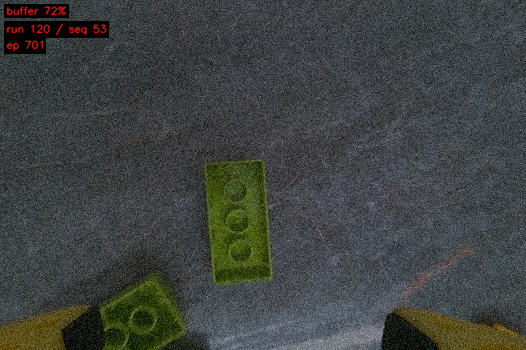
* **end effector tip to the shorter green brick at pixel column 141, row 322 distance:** 9.9 cm.
